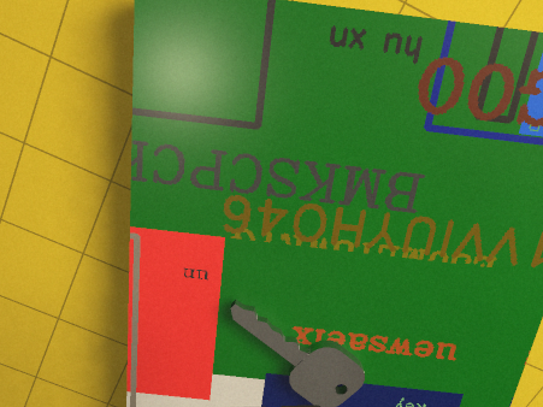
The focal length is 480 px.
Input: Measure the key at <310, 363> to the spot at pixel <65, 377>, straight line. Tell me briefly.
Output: Around 87 millimeters, point to point.
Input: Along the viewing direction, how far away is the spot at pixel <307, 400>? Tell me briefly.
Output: Close to 153 millimeters.
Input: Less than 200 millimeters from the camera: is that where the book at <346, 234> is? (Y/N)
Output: Y
